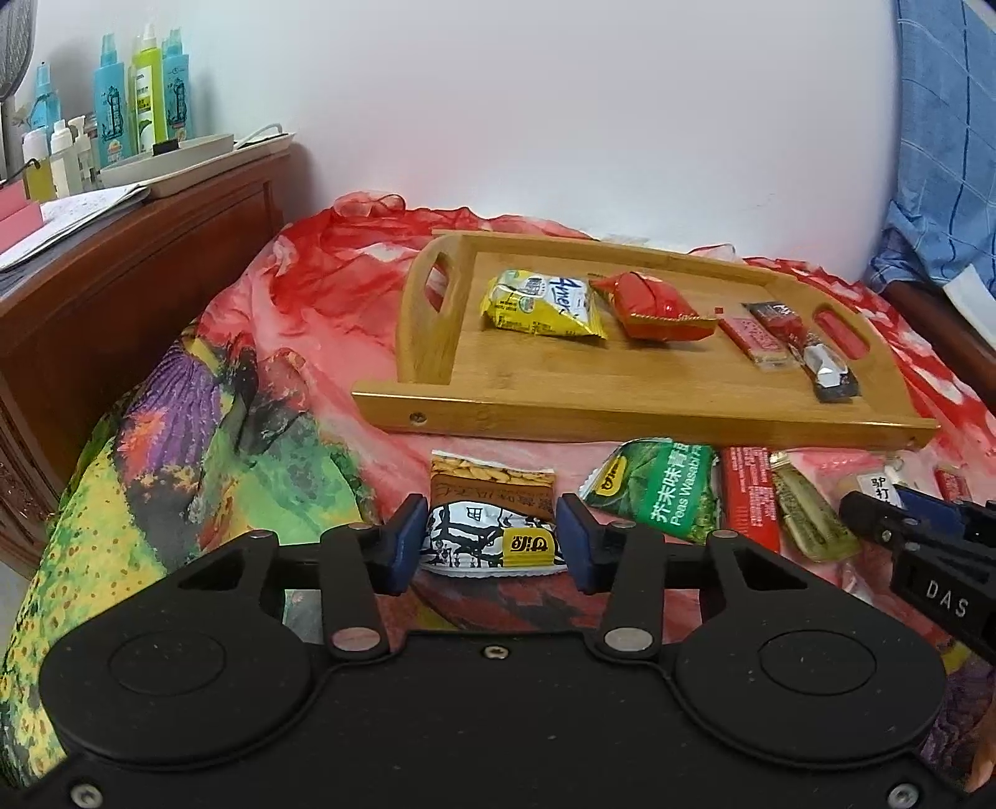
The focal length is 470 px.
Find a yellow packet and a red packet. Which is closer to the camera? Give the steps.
Yellow packet: at (527, 302), depth ~ 29.2 cm
Red packet: at (748, 487), depth ~ 18.9 cm
Comparison: 18.9 < 29.2
Closer: red packet
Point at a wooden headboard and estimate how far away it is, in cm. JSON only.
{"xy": [101, 293], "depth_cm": 24.9}
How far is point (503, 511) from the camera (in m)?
0.14
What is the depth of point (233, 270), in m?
0.45
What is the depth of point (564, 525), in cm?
12.8
